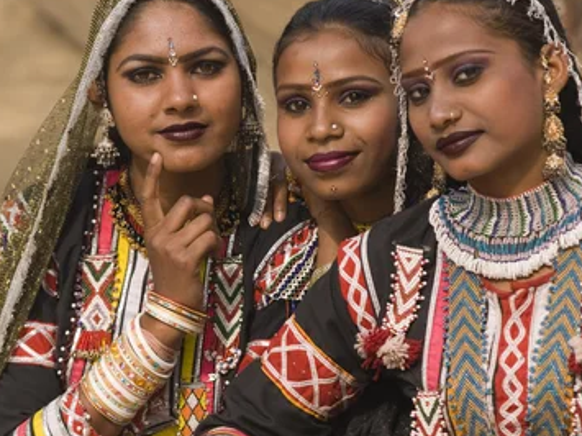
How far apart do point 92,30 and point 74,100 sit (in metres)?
0.19

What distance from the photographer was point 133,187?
3464mm

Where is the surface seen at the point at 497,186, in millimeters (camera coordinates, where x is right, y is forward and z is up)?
(396, 2812, 61)

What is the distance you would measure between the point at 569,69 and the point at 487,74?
0.18 m

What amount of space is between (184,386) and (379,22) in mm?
936

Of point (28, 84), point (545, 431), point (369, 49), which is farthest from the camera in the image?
point (28, 84)

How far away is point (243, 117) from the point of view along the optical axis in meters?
3.46

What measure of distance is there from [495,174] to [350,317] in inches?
16.1

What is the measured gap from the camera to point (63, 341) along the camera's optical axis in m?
3.37

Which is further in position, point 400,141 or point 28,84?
point 28,84

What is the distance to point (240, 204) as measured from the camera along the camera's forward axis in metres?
3.46

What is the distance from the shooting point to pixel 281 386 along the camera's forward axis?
2.92 metres

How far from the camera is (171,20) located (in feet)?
10.9

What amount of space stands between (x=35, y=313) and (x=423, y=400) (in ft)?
3.35

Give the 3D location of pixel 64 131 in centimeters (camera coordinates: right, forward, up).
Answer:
(-53, 338, 20)

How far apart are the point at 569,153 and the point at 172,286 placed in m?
0.88

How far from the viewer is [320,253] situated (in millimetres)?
3313

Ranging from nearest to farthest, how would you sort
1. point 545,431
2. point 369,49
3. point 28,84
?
1. point 545,431
2. point 369,49
3. point 28,84

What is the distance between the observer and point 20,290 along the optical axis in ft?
10.9

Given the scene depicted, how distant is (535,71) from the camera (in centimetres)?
277

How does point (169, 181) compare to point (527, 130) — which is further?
point (169, 181)

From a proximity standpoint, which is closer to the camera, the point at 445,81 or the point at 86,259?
the point at 445,81

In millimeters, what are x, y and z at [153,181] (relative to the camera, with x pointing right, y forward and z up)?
(-306, 3238, 82)
